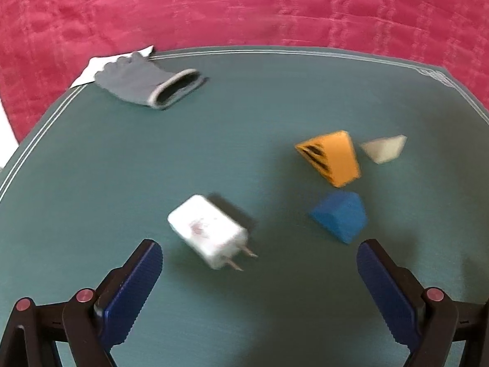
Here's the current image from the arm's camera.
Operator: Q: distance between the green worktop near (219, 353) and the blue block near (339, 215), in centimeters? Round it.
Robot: roughly 12 cm
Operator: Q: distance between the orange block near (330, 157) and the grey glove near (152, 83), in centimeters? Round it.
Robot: roughly 24 cm
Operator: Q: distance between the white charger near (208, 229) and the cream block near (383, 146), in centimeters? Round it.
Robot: roughly 16 cm
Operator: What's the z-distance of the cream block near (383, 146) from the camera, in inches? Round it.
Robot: Somewhere near 8 in.
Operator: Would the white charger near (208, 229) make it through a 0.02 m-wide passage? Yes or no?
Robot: No.
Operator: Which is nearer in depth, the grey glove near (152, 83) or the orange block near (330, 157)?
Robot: The orange block.
